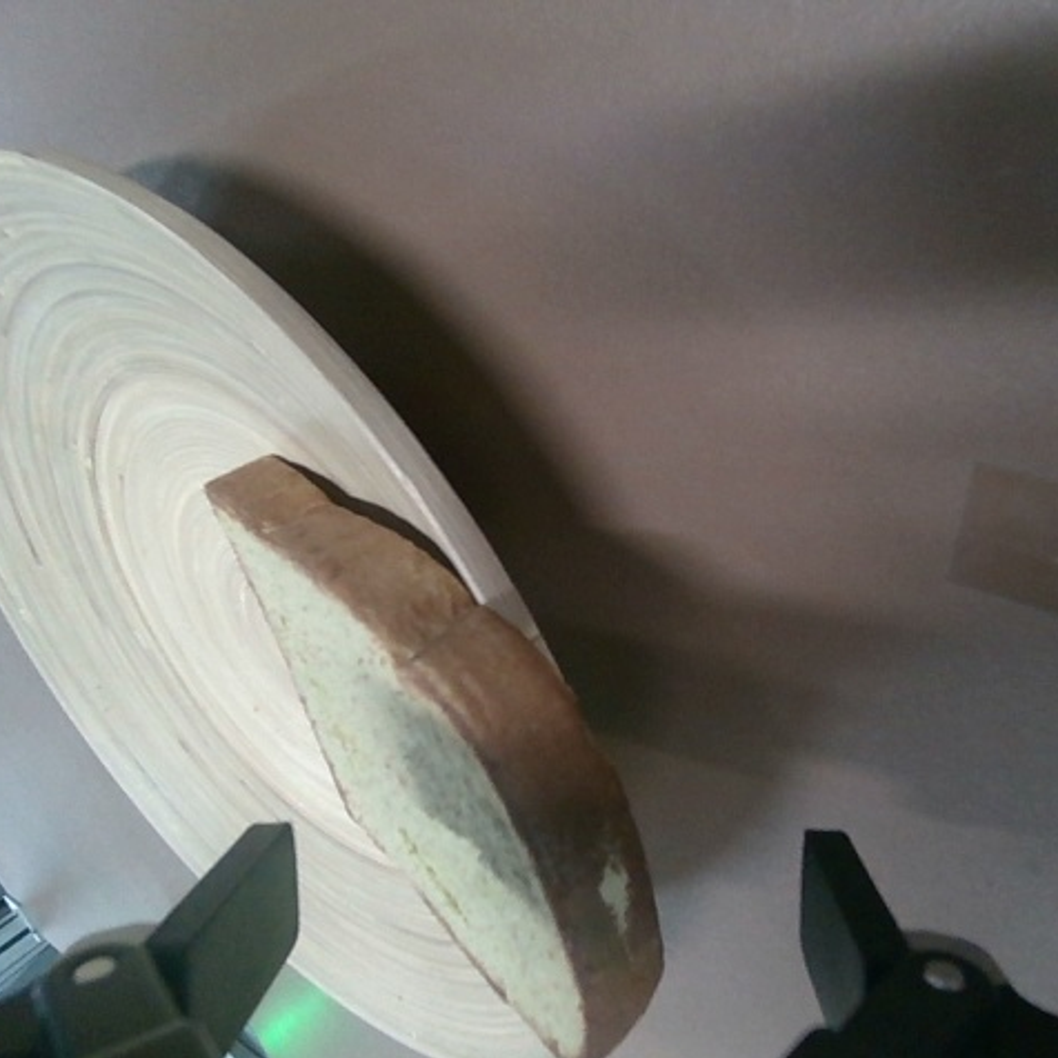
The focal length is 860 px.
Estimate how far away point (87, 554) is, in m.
0.310
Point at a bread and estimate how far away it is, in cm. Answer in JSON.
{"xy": [467, 765], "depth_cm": 14.2}
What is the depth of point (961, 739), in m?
0.161
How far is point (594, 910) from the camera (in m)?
0.146
